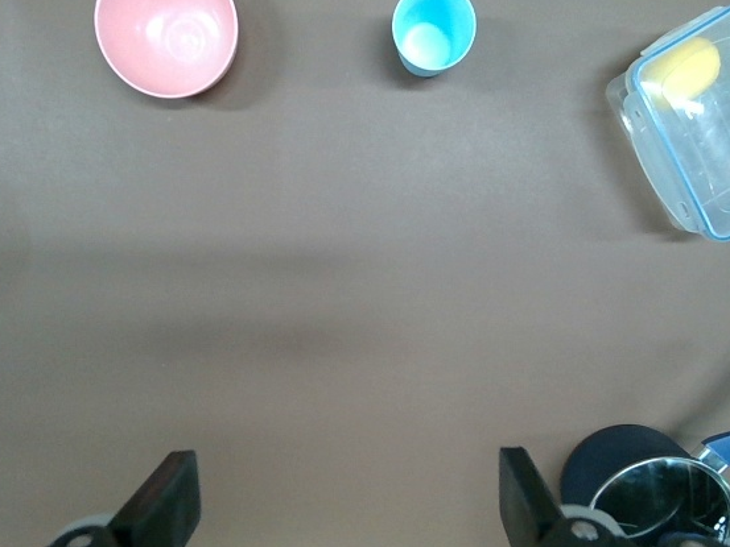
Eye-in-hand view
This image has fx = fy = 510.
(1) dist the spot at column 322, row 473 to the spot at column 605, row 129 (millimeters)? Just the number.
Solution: 517
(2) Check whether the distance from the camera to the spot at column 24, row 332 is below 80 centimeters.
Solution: Yep
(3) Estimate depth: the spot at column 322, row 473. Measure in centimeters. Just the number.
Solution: 62.2
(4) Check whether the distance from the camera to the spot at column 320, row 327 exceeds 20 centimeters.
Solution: Yep
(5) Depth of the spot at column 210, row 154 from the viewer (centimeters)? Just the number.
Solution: 56.4
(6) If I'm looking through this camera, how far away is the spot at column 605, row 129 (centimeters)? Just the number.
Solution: 55.0
